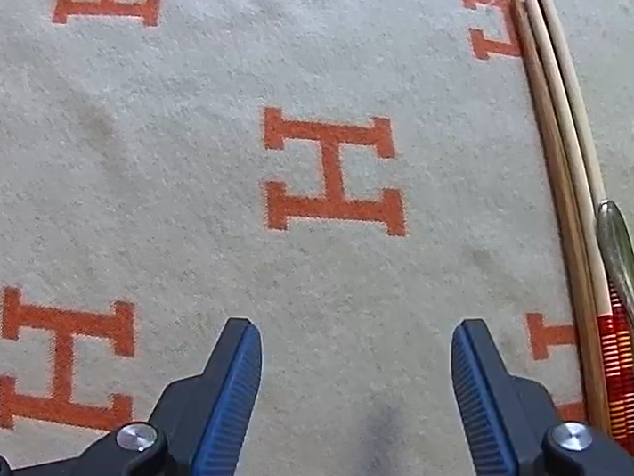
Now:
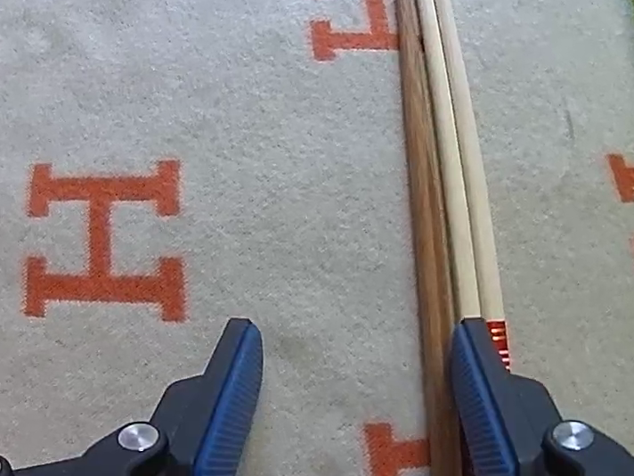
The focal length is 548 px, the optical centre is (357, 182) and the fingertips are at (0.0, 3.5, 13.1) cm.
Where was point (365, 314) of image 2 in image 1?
[525, 239]
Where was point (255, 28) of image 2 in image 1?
[431, 26]
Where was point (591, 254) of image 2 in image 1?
out of view
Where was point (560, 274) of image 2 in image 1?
out of view
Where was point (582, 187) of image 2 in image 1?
out of view
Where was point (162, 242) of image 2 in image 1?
[384, 177]
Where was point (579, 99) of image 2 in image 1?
out of view
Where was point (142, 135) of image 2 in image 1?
[358, 95]
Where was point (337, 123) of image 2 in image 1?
[498, 106]
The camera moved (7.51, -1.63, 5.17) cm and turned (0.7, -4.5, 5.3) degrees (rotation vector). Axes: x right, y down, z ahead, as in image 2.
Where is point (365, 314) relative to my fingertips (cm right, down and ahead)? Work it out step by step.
In image 1: (525, 239)
Lens distortion: small
With the camera's turn undone = (525, 239) rotated by (-0.7, 4.5, -5.3) degrees = (579, 229)
Shift in x = 579 - 365 = 214 px
Pixels from centre = 579 - 357 = 222 px
Depth = (focal length * move right - pixels from centre * move ahead) / shift = (548 * 7.51 - 222 * 5.17) / 214 = (4115.48 - 1147.74) / 214 = 2967.74 / 214 = 13.9 cm
Right of the camera = (x - centre x) * depth / focal length = (365 - 357) * 13.9 / 548 = 0.2 cm
Down from the camera = (y - centre y) * depth / focal length = (314 - 182) * 13.9 / 548 = 3.3 cm
Offset = (right, down, depth) - fingertips = (0.2, 3.3, 13.9) - (0.0, 3.5, 13.1) = (0.2, -0.2, 0.8) cm
Between the fingers? maybe
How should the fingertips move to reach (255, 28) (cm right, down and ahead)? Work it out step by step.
In image 1: (431, 26)
Lens distortion: small
With the camera's turn undone = (431, 26) rotated by (-0.7, 4.5, -5.3) degrees = (460, 23)
Shift in x = 460 - 255 = 205 px
Pixels from centre = 460 - 357 = 103 px
Depth = (focal length * move right - pixels from centre * move ahead) / shift = (548 * 7.51 - 103 * 5.17) / 205 = (4115.48 - 532.51) / 205 = 3582.97 / 205 = 17.5 cm
Right of the camera: about -3.4 cm
Down from the camera: about -5.1 cm
Offset = (right, down, depth) - fingertips = (-3.4, -5.1, 17.5) - (0.0, 3.5, 13.1) = (-3.4, -8.6, 4.4) cm
Between the fingers? no
